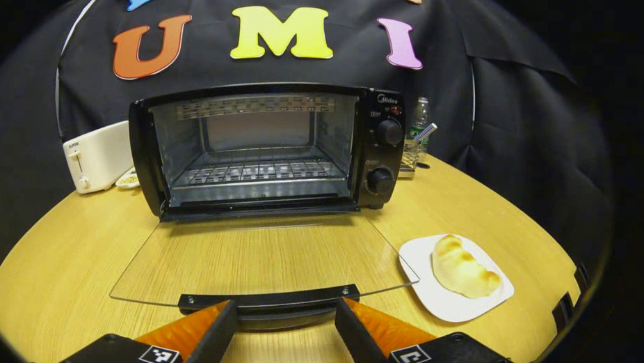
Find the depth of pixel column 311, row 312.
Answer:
It's about 5.4in away.
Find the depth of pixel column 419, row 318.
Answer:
It's about 5.8in away.
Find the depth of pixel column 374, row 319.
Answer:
It's about 4.0in away.
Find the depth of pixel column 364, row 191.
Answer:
It's about 11.2in away.
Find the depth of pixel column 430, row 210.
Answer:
It's about 12.9in away.
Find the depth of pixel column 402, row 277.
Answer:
It's about 7.7in away.
